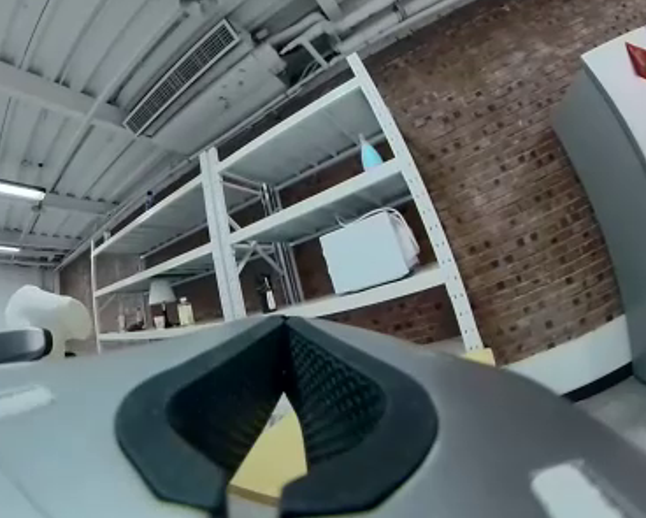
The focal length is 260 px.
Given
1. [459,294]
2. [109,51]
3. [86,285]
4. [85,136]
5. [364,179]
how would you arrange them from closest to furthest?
1. [459,294]
2. [364,179]
3. [109,51]
4. [85,136]
5. [86,285]

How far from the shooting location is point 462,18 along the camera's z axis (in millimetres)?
1211

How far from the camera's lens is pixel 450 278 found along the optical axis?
855 millimetres

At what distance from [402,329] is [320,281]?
579 millimetres

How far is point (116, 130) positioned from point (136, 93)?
0.36 m

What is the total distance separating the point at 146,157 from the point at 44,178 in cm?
135.3

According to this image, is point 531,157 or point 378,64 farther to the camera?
point 378,64

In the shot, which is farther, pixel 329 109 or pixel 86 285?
pixel 86 285

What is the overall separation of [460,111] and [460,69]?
29.7cm

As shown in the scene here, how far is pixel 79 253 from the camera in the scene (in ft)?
12.41

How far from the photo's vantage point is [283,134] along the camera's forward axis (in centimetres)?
115.0

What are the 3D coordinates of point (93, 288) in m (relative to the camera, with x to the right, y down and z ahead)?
(-2.202, 0.426, 2.109)

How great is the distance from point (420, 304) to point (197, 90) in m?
2.04

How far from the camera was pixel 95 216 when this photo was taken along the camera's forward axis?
329.0 cm

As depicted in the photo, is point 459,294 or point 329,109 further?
point 329,109

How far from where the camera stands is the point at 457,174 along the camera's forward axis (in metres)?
1.39

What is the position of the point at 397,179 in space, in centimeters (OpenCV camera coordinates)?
(33.4, -33.5, 111.6)

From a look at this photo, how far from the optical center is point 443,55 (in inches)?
51.80

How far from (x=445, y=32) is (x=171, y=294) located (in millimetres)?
2726

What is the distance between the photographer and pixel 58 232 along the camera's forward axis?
3.45 metres

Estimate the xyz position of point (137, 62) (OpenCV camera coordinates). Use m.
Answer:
(-1.327, -1.338, 1.255)

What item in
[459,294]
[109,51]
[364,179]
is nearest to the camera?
[459,294]

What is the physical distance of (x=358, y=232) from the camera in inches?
39.60
